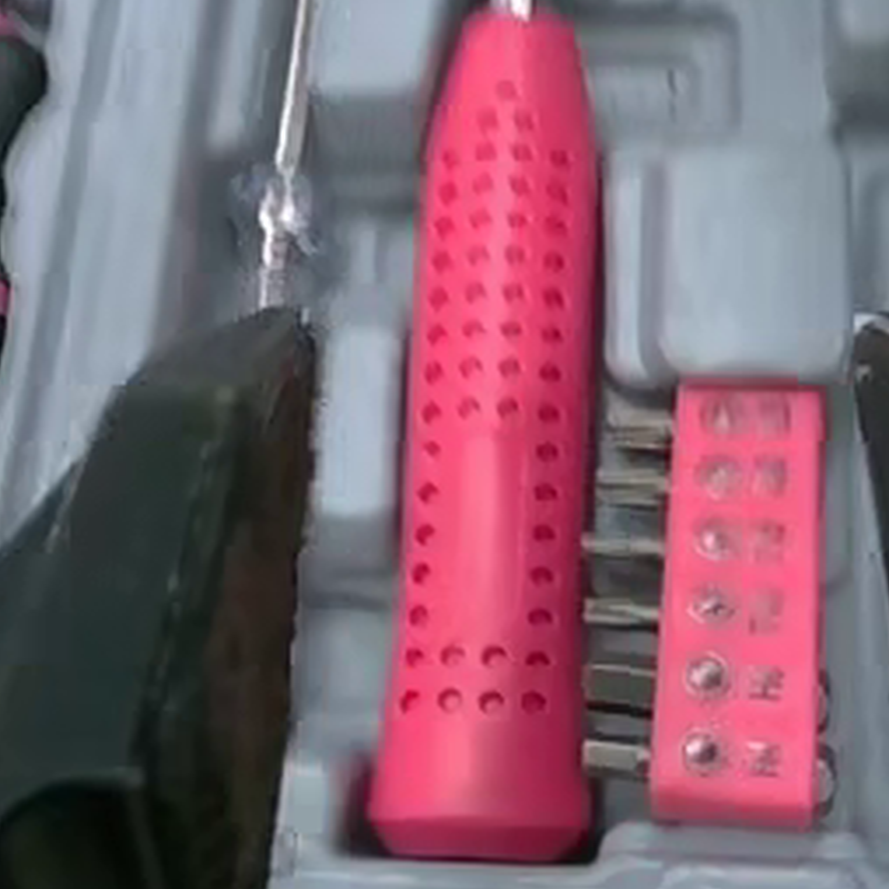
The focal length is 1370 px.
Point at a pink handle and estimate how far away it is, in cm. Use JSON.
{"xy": [474, 778], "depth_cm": 13.9}
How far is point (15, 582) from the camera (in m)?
0.07
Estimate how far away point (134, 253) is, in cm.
16.5
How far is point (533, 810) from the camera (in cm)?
13.9
